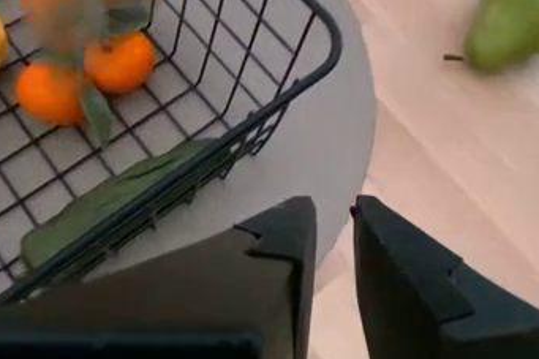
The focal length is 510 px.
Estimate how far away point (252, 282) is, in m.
0.06
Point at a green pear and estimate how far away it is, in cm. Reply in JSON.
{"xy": [533, 18], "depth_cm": 35.4}
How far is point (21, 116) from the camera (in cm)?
33.4
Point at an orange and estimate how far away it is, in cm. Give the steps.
Pixel: (119, 59)
Edge pixels: (88, 75), (153, 56)
Apparent span = √((153 − 88)² + (75 − 56)²) = 68 px
Real span ≈ 4.2 cm
Depth = focal length × real span / apparent span = 510 × 4.2 / 68 = 31.5 cm
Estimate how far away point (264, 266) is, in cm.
6.9
